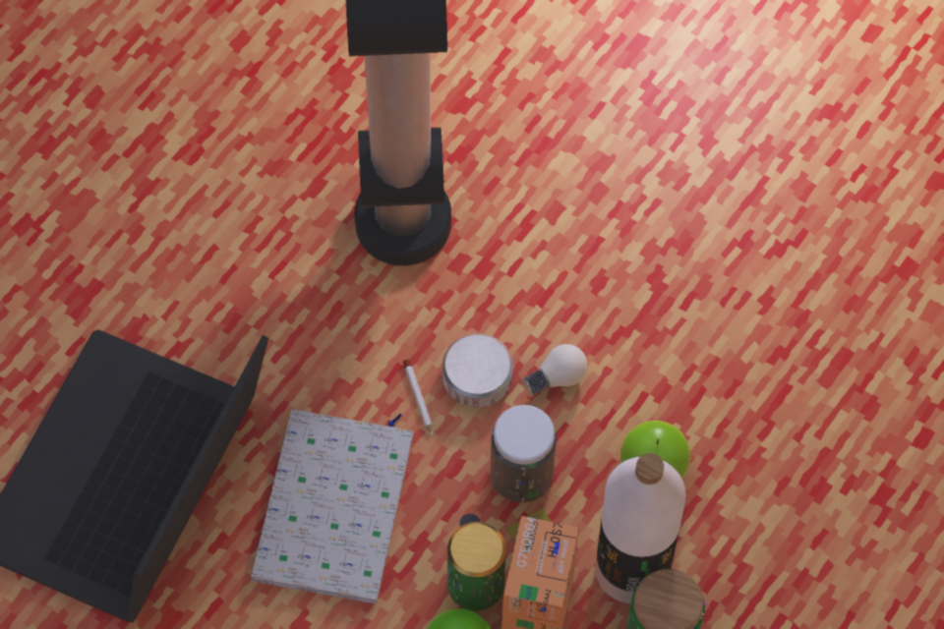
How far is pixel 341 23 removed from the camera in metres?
3.467

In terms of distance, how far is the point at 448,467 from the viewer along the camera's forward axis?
320.0cm

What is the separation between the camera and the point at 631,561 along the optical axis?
300.5 cm

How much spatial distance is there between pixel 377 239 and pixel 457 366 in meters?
0.197

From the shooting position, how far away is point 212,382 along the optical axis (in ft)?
10.606

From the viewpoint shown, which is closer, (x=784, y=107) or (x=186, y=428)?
(x=186, y=428)

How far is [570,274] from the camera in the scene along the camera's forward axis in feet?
10.865

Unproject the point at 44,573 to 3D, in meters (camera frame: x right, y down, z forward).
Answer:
(-0.496, 0.301, 3.126)

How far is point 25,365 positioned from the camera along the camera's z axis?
3255 millimetres

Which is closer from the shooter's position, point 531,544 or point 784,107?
point 531,544

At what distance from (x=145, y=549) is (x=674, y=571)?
61.8cm

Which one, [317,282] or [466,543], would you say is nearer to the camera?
[466,543]

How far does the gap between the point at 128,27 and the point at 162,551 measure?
2.529ft

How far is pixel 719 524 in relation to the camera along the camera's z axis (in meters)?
3.170

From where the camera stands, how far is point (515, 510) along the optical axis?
3.176 m

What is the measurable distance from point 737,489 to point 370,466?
0.436m

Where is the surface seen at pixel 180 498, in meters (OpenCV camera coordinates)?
(-0.321, 0.203, 2.965)
